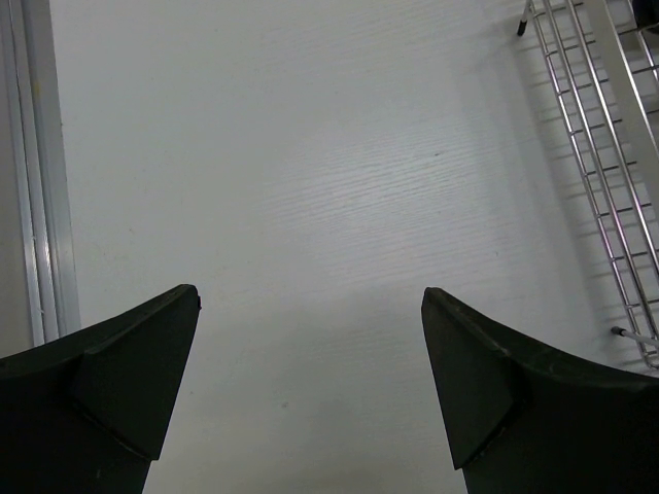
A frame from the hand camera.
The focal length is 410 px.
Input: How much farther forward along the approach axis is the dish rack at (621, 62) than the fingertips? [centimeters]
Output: 10.9
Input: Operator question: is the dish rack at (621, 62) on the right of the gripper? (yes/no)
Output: yes
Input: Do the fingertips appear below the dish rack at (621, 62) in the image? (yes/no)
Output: yes
